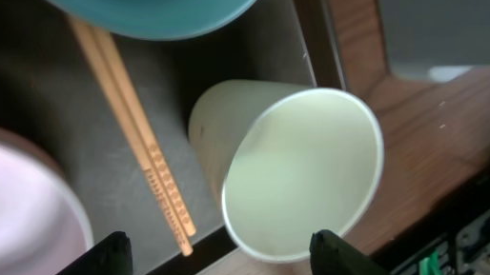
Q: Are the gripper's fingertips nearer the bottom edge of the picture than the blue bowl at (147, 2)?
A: Yes
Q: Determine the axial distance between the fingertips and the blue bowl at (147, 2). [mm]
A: 86 millimetres
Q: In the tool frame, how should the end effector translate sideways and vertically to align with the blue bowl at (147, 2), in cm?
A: Left by 3.3 centimetres; up by 6.6 centimetres
